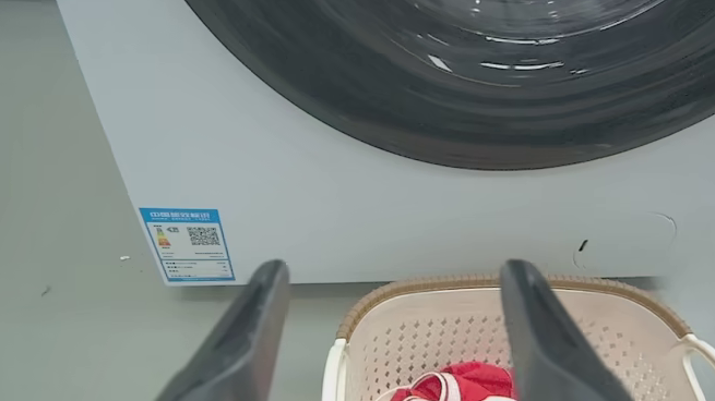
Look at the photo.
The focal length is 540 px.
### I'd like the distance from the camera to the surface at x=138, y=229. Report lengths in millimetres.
About 642 mm.

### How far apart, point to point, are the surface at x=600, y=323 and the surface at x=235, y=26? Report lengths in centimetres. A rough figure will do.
About 38 cm.

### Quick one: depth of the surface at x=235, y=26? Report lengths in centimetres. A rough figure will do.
About 35 cm.

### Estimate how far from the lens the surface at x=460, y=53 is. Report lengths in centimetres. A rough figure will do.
About 38 cm.

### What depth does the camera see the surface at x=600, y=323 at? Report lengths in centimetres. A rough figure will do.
About 45 cm.

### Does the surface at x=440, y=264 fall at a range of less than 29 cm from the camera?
No.

